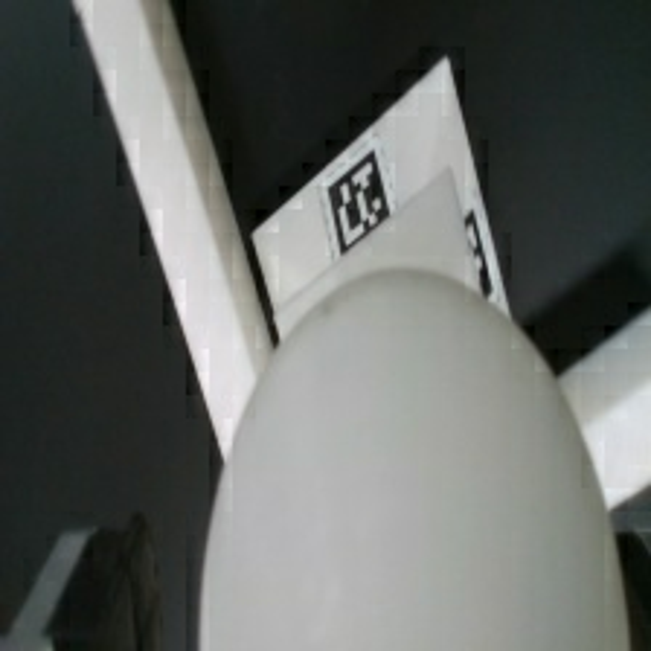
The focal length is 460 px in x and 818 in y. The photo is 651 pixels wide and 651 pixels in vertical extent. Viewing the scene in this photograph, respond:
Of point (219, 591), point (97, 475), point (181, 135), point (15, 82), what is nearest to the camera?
point (219, 591)

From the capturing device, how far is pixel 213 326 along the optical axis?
0.569ft

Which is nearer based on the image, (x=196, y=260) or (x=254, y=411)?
(x=254, y=411)

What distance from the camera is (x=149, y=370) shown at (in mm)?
208

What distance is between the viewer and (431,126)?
0.578 feet

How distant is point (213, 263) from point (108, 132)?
6.6 centimetres

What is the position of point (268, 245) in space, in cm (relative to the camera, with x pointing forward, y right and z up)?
(19.0, -2.5, 1.7)

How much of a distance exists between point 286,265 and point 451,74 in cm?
7.7

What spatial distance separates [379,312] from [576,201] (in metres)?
0.151

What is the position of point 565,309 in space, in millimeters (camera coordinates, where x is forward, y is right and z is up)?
(189, 96, 3)

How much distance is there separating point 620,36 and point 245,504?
182 millimetres

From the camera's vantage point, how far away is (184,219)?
0.563 ft

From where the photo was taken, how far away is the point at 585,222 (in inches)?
7.25

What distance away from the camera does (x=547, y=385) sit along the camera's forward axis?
0.064 meters

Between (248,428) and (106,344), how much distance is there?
6.55 inches

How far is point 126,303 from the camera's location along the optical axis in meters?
0.205

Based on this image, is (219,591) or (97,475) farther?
(97,475)

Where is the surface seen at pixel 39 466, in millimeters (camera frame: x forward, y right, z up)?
(219, -139, -39)

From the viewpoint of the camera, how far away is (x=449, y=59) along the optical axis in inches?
7.11

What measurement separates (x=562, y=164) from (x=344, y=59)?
89mm

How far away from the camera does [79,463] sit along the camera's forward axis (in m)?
0.217

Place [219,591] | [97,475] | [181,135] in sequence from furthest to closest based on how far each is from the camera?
[97,475]
[181,135]
[219,591]

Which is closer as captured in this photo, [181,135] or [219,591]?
[219,591]
